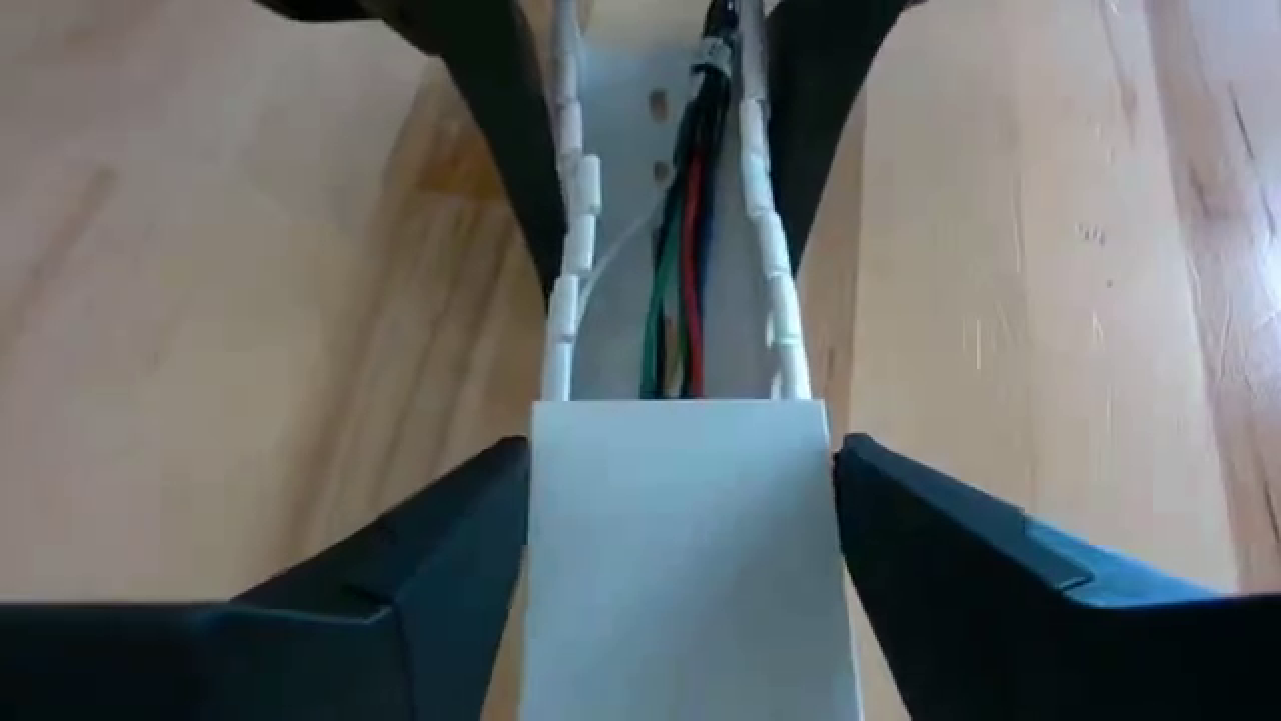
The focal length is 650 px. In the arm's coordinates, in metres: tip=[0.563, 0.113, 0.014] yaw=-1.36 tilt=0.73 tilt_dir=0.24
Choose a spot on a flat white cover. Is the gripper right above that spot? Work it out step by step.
Flat white cover: pixel (681, 541)
Where the gripper would land: (700, 470)
Gap right in the image ≈ -0.004 m
Gap up in the image ≈ -0.013 m
Image right, in the arm's axes = (cos(yaw), sin(yaw)) = (cos(-1.36), sin(-1.36)) = (0.209, -0.978)
Image up, in the arm's axes = (-sin(yaw), cos(yaw)) = (0.978, 0.209)
Move = gap right · image right + gap up · image up = -0.004 · (0.209, -0.978) + (-0.013) · (0.978, 0.209) = (-0.014, 0.001) m
Goal = tip + move = (0.563, 0.113) + (-0.014, 0.001) = (0.549, 0.114) m
Distance to move = √((-0.014)² + 0.001²) = 0.014 m
Lined up (within 0.02 m)? 0.014 < 0.02, so yes
